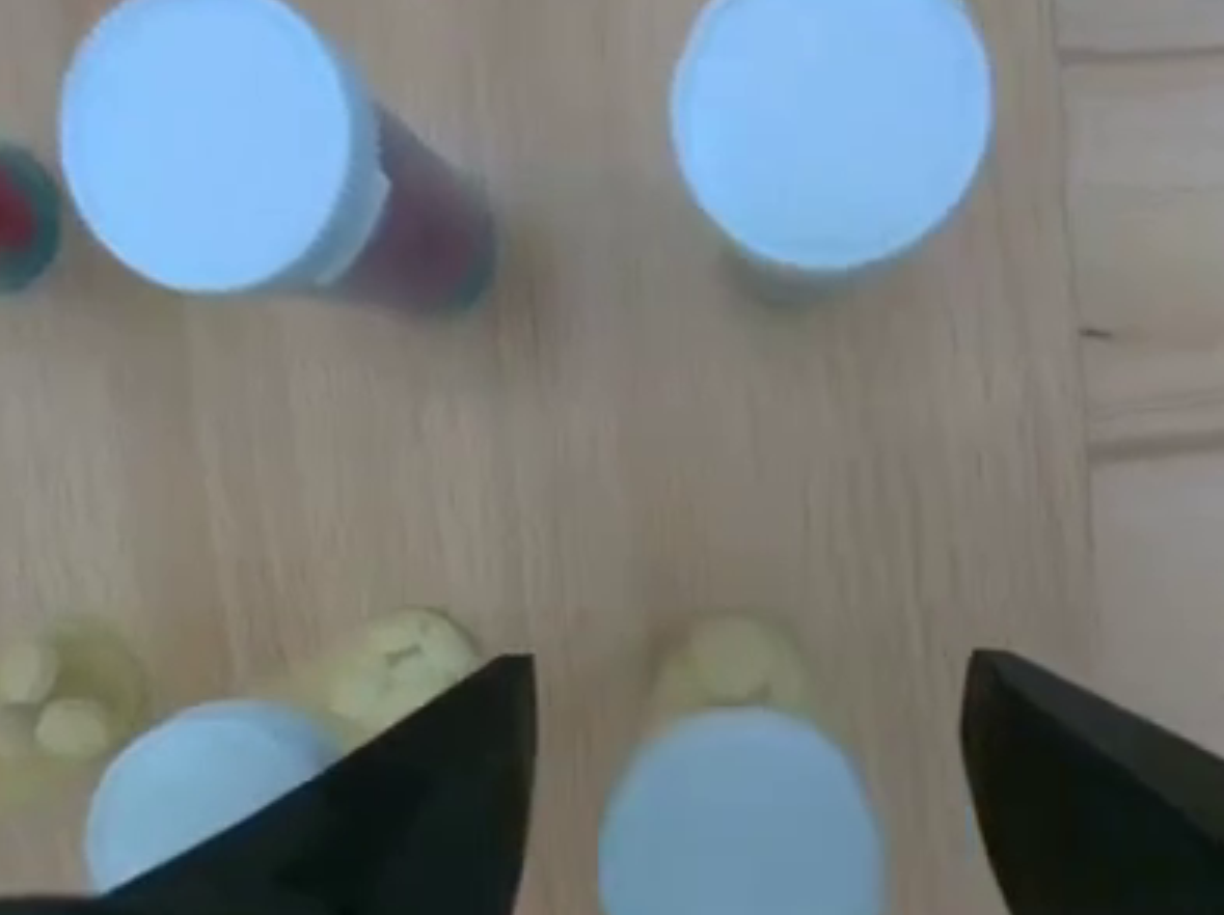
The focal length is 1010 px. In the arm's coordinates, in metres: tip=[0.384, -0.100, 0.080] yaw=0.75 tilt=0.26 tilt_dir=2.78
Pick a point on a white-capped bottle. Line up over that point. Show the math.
White-capped bottle: at (727, 848)
Where the gripper would land: (754, 698)
Error right in the image ~ -0.001 m
Error up in the image ~ -0.006 m
Image right, in the arm's axes = (cos(yaw), sin(yaw)) = (cos(0.75), sin(0.75)) = (0.732, 0.682)
Image up, in the arm's axes = (-sin(yaw), cos(yaw)) = (-0.682, 0.732)
Move = error right * image right + error up * image up = -0.001 * (0.732, 0.682) + (-0.006) * (-0.682, 0.732) = (0.003, -0.005) m
New position = tip + move = (0.384, -0.100) + (0.003, -0.005) = (0.387, -0.105) m
Distance to move = sqrt(0.003**2 + (-0.005)**2) = 0.006 m
Already lined up (within 0.02 m)? 0.006 < 0.02, so yes
